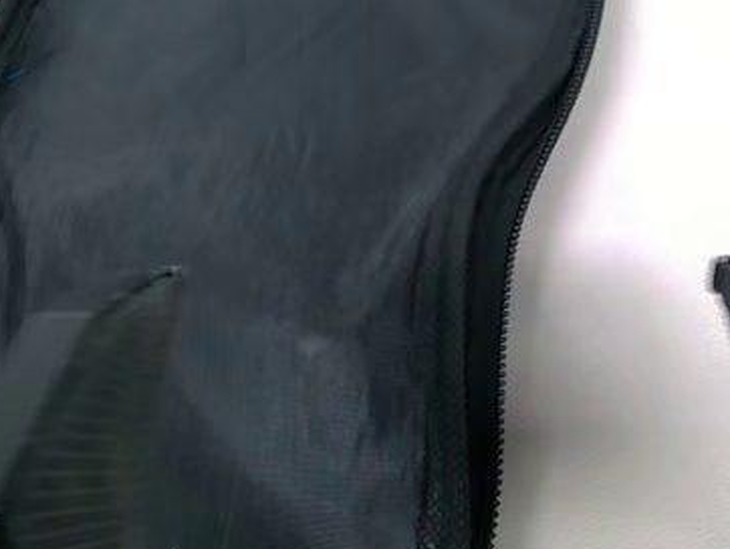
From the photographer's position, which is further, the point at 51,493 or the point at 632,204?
the point at 632,204

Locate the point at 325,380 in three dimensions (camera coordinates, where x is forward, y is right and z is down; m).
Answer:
(0.154, -0.008, 0.020)

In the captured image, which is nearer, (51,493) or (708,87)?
(51,493)

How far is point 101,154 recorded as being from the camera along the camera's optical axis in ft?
0.629

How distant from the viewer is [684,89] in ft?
0.566

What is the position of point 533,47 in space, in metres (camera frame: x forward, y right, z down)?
(0.177, 0.038, -0.051)

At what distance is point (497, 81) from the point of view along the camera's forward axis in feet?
0.575

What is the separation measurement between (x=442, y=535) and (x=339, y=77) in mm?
105

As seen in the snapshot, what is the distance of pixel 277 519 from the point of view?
5.70 inches

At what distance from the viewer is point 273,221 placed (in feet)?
0.564

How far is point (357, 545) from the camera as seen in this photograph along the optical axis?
14.0 cm

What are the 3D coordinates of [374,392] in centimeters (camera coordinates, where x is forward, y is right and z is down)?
(15.0, 0.2, 2.2)

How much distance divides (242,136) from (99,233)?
0.039 meters

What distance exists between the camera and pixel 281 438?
0.151 meters

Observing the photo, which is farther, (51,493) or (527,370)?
(527,370)

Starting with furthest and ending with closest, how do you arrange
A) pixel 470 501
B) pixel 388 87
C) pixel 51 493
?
pixel 388 87
pixel 470 501
pixel 51 493

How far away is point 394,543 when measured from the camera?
0.451ft

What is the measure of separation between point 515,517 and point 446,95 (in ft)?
0.296

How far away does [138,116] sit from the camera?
19.5cm

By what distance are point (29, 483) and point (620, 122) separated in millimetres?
145

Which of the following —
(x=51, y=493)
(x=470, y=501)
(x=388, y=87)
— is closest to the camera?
(x=51, y=493)

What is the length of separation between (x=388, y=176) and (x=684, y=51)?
0.243 ft

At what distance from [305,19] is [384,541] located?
4.97 inches
